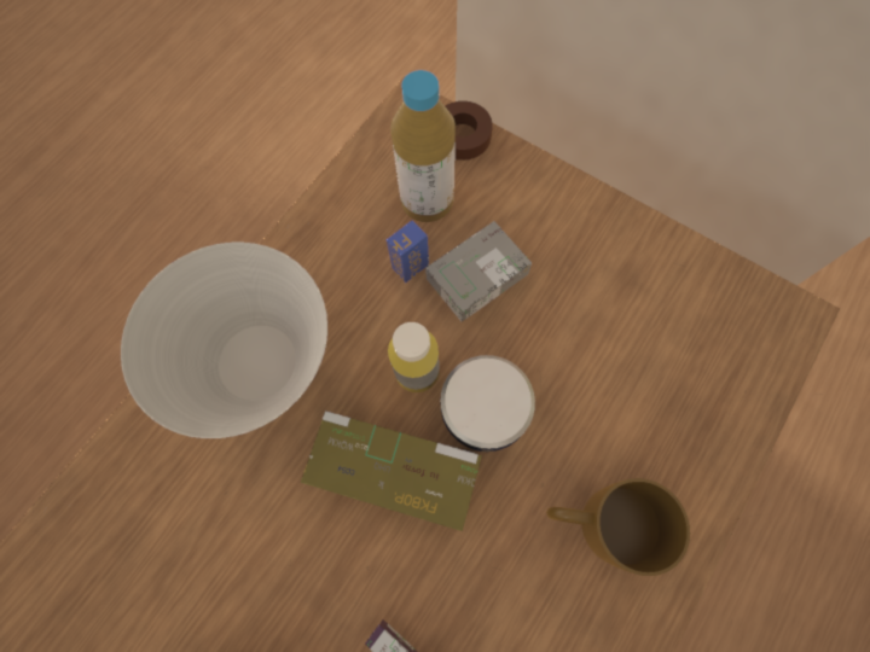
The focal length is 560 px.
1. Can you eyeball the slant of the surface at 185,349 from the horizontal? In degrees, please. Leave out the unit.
61
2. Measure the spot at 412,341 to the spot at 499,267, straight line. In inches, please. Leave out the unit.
5.7
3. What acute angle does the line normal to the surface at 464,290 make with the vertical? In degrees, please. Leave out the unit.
0
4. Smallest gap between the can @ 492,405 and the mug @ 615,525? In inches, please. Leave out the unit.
2.4
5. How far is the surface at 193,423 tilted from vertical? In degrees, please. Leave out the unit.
28
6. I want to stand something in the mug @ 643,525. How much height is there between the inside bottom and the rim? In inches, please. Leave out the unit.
2.2
